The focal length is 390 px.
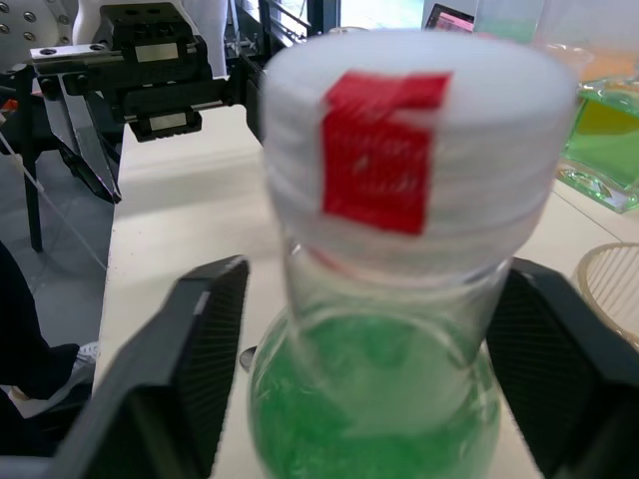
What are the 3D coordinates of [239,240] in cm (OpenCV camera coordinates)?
(-6.5, 0.5, 31.3)

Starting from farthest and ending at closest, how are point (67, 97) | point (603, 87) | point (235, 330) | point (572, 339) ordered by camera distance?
1. point (603, 87)
2. point (67, 97)
3. point (235, 330)
4. point (572, 339)

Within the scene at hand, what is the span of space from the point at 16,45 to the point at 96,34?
2.82 inches

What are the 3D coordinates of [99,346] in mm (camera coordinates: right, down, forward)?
(-135, 68, 236)

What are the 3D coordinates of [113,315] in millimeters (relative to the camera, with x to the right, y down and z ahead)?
(-136, 53, 254)

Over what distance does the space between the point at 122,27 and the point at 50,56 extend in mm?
31

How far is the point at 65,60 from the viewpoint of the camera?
6.25 inches

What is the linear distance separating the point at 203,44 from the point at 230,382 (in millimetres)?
162

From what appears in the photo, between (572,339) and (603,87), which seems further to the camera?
(603,87)

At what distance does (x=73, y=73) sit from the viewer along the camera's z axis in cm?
16.1

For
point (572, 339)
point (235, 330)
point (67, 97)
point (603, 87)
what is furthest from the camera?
point (603, 87)

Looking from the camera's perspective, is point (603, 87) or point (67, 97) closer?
point (67, 97)

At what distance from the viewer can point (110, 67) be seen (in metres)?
0.167

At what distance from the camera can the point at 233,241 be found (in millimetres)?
312

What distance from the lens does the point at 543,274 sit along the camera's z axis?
7.6 cm

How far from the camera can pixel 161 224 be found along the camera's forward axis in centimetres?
32.7

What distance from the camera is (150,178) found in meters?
0.381

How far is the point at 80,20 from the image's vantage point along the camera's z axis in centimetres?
17.5

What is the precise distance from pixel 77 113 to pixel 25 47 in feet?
0.257

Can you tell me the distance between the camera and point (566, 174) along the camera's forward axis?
0.371 m

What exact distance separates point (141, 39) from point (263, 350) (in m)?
0.149

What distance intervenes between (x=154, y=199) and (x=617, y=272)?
34.2 centimetres

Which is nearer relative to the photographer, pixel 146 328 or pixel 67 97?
pixel 146 328
